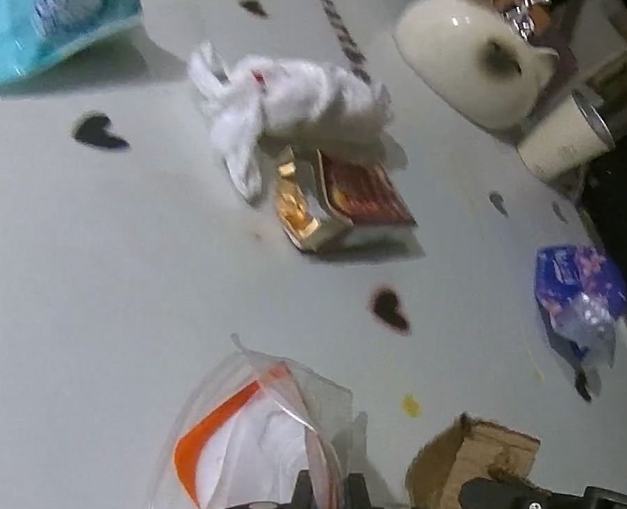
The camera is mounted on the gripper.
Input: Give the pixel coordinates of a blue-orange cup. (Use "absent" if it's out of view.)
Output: absent
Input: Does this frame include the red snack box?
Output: yep
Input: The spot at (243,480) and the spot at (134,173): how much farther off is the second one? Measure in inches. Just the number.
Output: 4.7
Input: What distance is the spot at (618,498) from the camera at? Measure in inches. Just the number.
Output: 6.2
